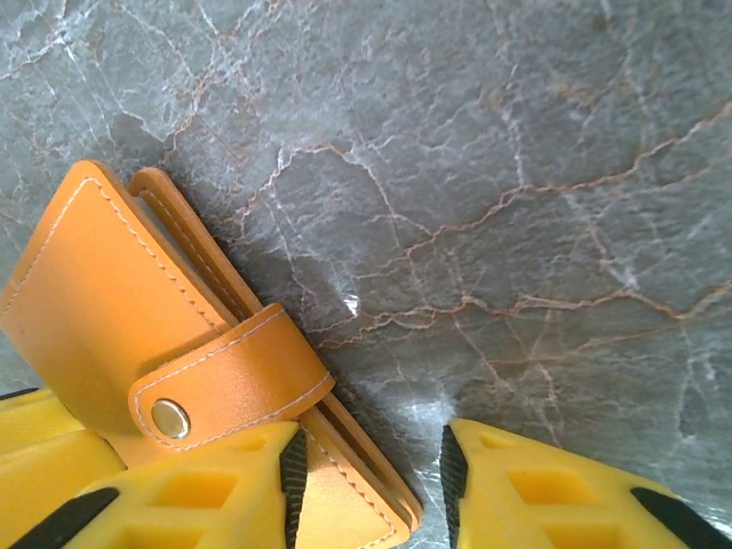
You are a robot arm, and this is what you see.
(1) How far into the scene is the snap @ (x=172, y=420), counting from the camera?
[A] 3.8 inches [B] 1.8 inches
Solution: A
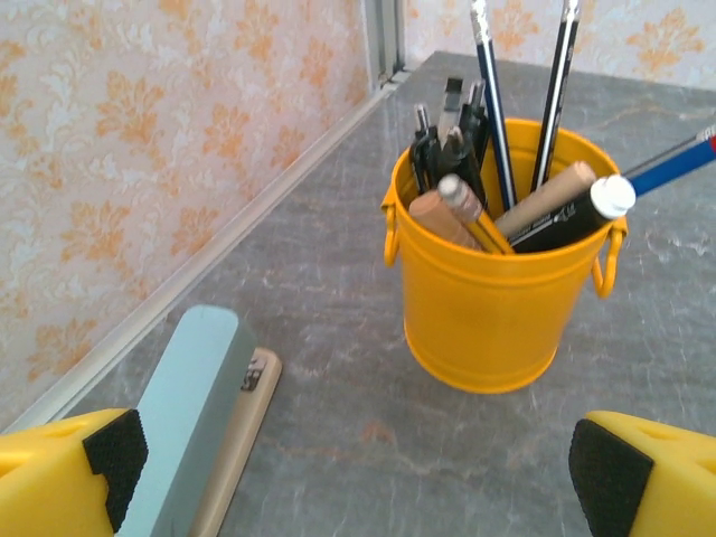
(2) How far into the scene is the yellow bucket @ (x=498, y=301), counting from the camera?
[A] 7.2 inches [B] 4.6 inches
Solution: A
